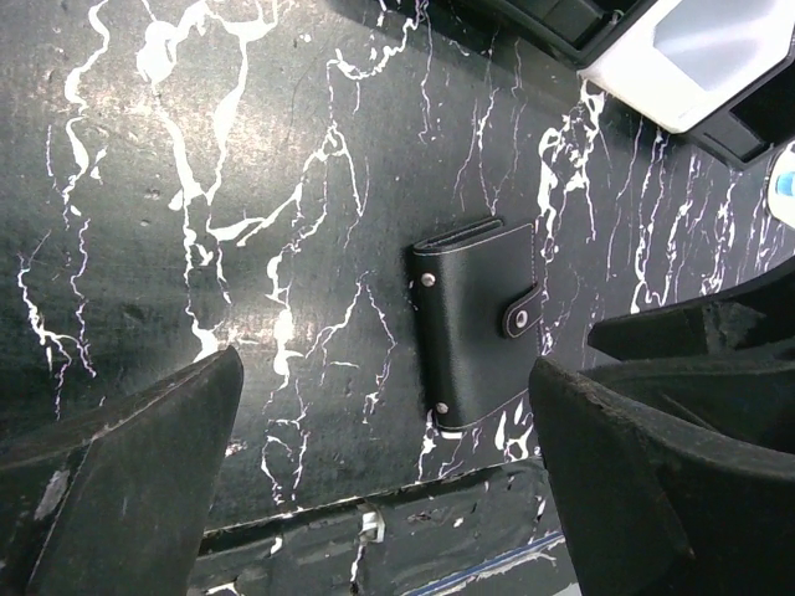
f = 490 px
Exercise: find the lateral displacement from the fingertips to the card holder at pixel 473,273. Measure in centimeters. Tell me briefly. I'd say 4.4 centimetres right.
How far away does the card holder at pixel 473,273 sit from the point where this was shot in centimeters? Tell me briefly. About 24.3 centimetres.
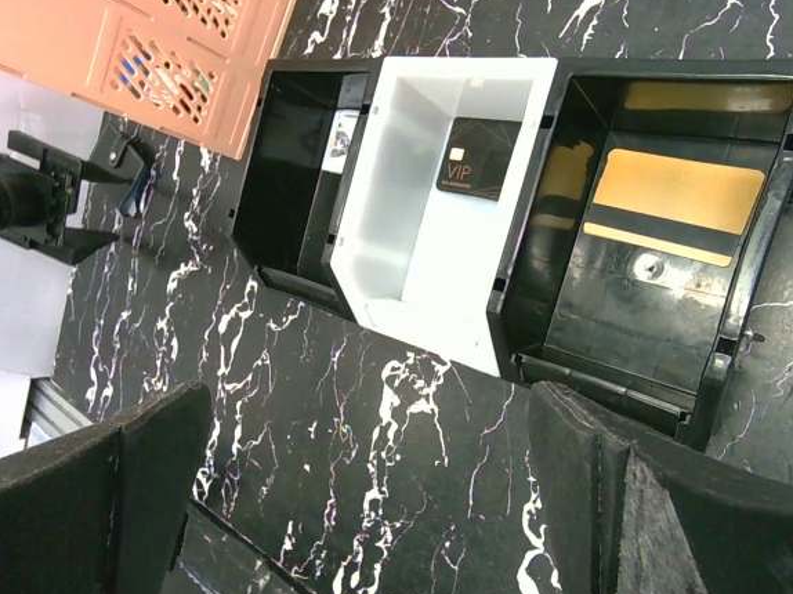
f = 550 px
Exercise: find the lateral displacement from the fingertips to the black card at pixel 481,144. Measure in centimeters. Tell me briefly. I'd say 7.3 centimetres right.
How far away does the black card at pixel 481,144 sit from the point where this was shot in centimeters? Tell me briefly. About 38.8 centimetres.
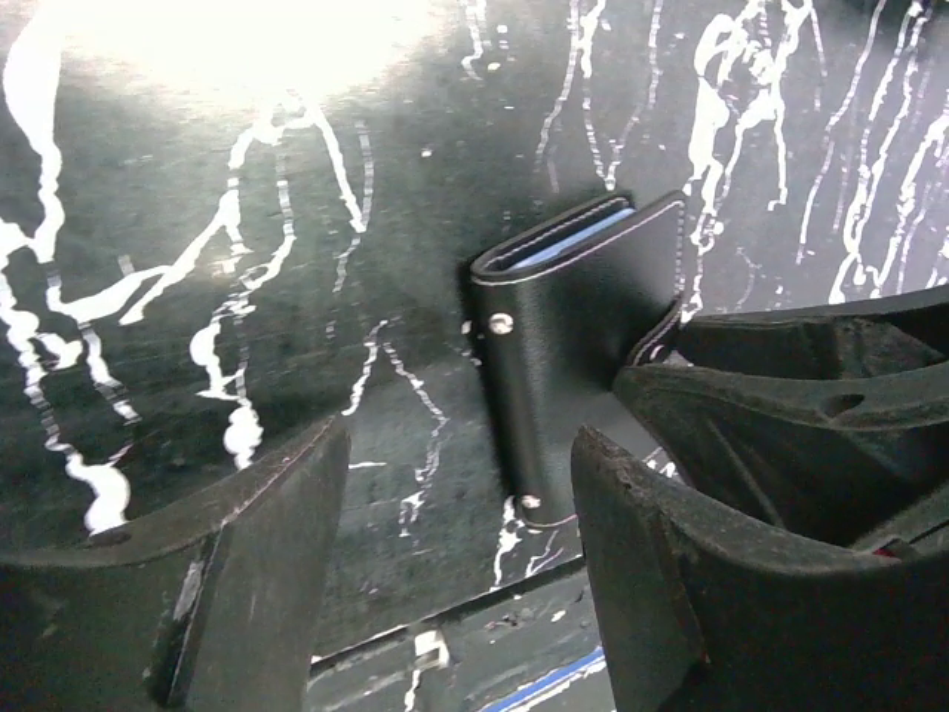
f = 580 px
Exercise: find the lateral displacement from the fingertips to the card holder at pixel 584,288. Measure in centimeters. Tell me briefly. I'd say 3.7 centimetres right.
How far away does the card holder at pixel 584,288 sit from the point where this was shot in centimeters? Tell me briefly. About 17.1 centimetres.
